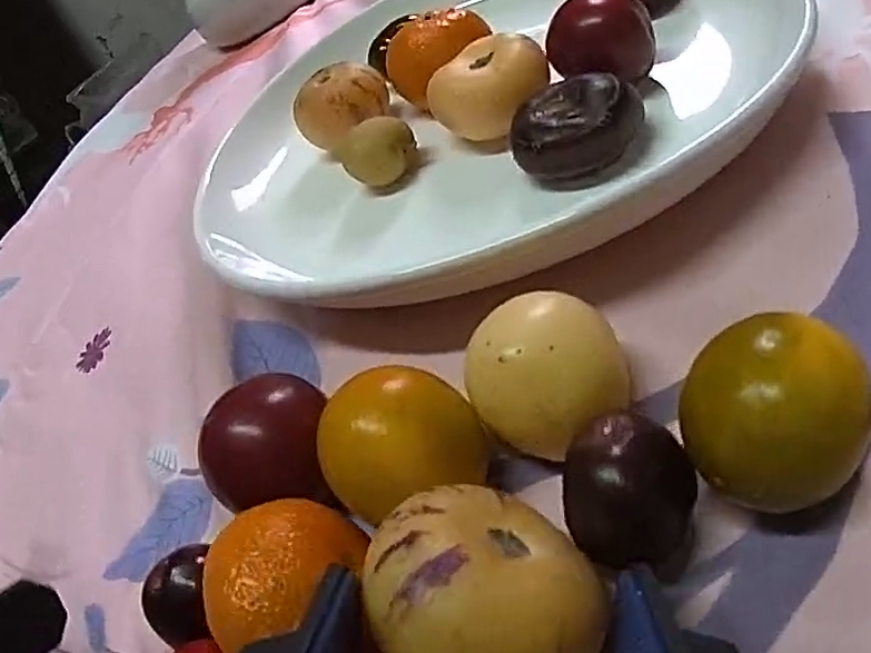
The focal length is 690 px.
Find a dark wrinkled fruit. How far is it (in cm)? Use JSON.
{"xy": [627, 473], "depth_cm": 12.4}
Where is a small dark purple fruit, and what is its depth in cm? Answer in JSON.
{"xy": [578, 121], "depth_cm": 19.3}
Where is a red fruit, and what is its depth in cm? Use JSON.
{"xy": [603, 31], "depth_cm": 20.6}
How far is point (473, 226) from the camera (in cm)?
21.6
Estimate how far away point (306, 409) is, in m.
0.166
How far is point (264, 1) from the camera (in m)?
0.498
